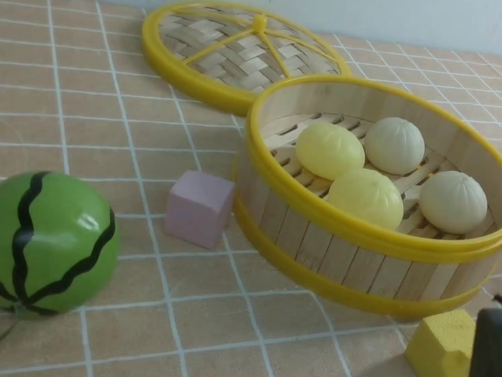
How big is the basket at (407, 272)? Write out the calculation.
True size ≈ 19.7 cm
Edge pixels: (245, 130), (495, 263)
Size in pixels = sqrt((495 - 245)^2 + (263 - 130)^2) = 283 px
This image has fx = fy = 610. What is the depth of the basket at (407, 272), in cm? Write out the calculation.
Distance = focal length * true size / size in pixels = 610 * 19.7 / 283 = 42.5 cm
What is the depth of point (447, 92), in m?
0.75
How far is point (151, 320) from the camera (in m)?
0.35
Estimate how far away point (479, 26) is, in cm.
86.0
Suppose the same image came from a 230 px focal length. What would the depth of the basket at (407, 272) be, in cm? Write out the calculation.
Distance = focal length * true size / size in pixels = 230 * 19.7 / 283 = 16.0 cm
